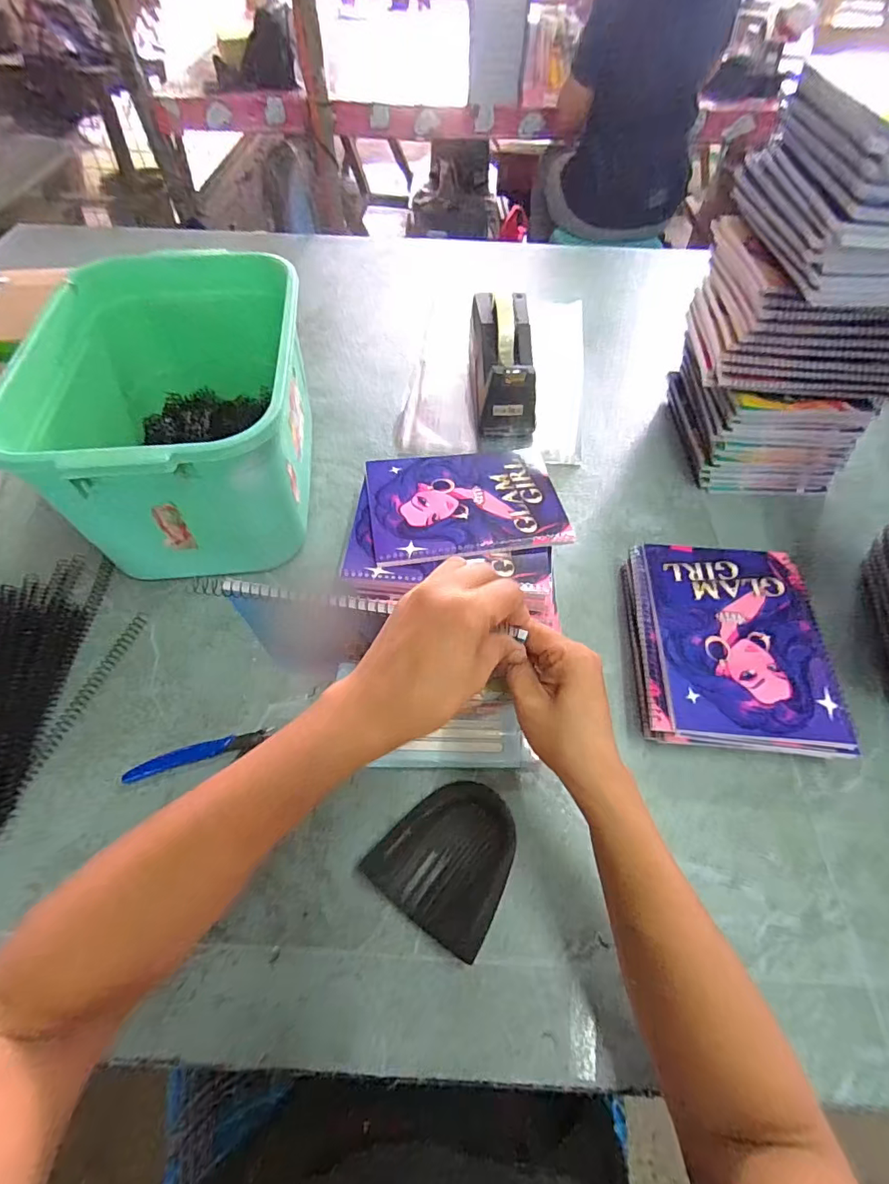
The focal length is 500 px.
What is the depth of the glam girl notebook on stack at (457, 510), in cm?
52.1
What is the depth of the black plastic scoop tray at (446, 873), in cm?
38.9
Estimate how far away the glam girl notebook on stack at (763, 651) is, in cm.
45.6
